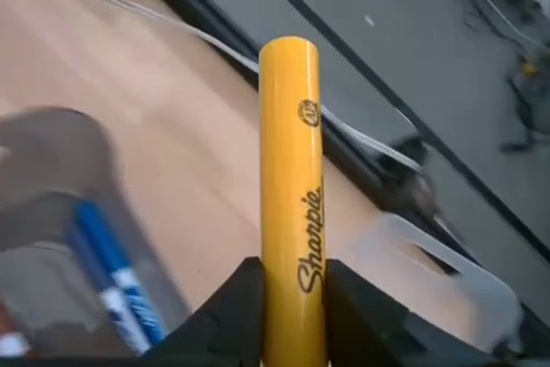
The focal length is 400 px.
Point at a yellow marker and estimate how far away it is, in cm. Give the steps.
Pixel: (291, 176)
Edge pixels: (261, 237), (323, 236)
Apparent size = √((323 − 261)² + (237 − 236)²) = 62 px
Physical size ≈ 1.5 cm
Distance from the camera = focal length × physical size ÷ apparent size = 400 × 1.5 ÷ 62 = 9.7 cm
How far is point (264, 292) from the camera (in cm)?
9.4
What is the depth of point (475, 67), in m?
2.07
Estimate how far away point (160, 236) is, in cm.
26.3
